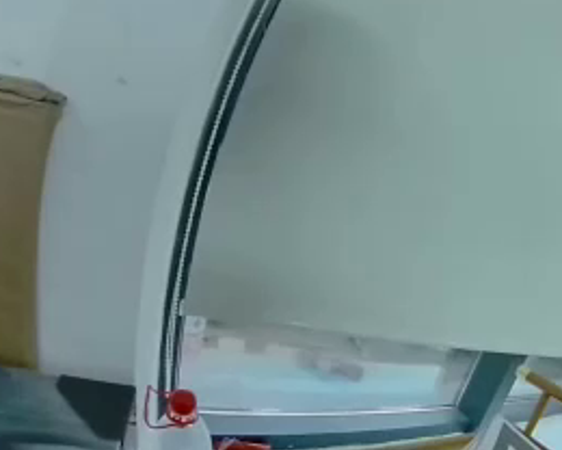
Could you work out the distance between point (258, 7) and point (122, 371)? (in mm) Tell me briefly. Roughly 458 millimeters.
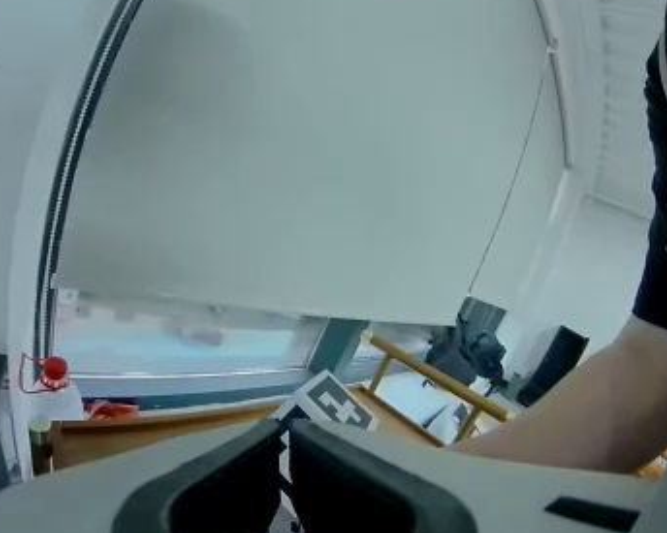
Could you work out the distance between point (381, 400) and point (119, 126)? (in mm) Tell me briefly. Roughly 751 millimeters.
